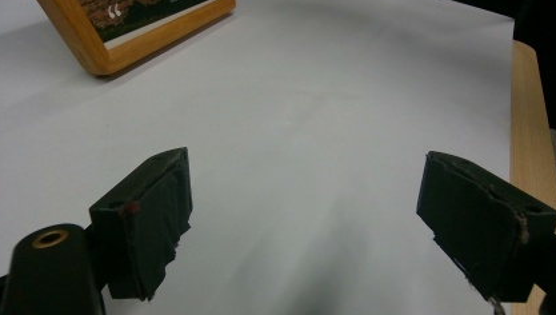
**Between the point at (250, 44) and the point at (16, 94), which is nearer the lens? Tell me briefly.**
The point at (16, 94), I think.

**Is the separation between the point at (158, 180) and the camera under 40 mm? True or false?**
False

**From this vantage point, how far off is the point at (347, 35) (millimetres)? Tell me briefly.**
Looks like 310 mm.

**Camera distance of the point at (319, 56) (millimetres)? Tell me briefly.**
Maybe 271 mm.

